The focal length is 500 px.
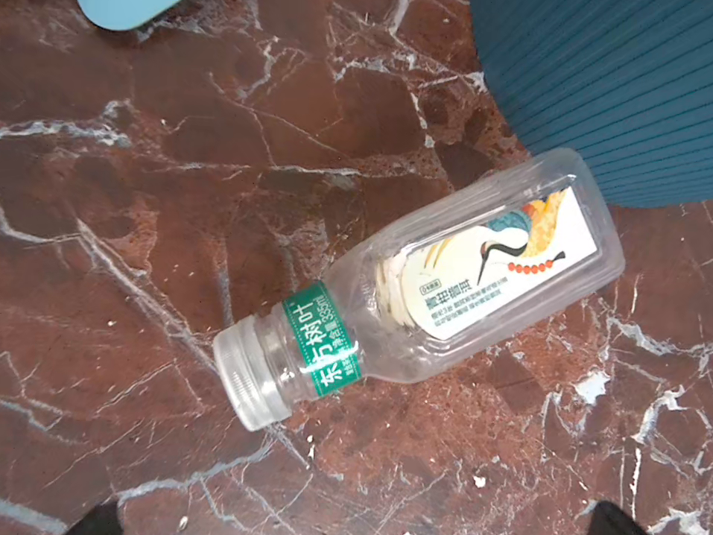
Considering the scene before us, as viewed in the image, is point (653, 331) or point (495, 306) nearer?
point (495, 306)

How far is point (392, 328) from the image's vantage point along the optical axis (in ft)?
0.616

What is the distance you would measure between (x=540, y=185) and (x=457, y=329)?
62mm

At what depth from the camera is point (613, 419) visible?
0.891 feet

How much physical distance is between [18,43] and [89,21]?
0.098 ft

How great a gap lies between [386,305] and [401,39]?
0.138 m

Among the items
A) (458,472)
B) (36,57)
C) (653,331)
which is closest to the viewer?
(36,57)

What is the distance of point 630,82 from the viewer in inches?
7.35

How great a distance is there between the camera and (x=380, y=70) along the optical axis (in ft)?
0.816

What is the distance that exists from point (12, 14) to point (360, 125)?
156mm

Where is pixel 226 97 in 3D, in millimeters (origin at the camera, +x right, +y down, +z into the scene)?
(-60, -73, 229)

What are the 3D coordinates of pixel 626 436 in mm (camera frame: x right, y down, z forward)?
(145, 84, 273)

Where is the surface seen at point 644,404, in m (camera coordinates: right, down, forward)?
(0.158, 0.069, 0.278)

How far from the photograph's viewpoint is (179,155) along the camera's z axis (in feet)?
0.728

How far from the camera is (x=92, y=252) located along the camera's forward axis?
0.211 m

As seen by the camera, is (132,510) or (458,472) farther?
(458,472)

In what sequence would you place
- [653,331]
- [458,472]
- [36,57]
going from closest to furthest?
1. [36,57]
2. [458,472]
3. [653,331]

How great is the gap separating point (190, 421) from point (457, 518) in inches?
5.25

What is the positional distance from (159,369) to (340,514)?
10.1cm

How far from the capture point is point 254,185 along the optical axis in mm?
230

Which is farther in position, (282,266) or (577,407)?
(577,407)

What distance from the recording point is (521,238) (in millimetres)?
190

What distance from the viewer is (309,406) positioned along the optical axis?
9.08 inches
